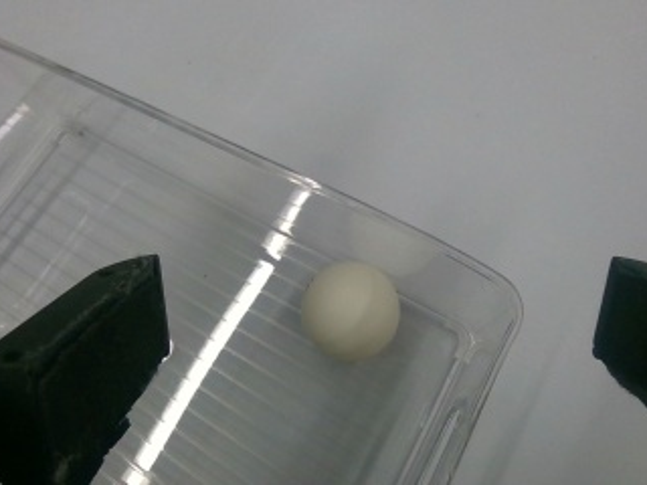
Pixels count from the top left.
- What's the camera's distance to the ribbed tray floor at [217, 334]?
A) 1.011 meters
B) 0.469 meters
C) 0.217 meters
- C)
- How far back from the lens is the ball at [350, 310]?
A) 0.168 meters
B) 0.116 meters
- A)
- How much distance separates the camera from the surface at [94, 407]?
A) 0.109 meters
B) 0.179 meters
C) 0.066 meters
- C)
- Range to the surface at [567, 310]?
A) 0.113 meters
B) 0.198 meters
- B)
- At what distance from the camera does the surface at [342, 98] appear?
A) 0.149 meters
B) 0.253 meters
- B)
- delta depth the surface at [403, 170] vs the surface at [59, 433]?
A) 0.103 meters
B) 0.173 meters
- B)
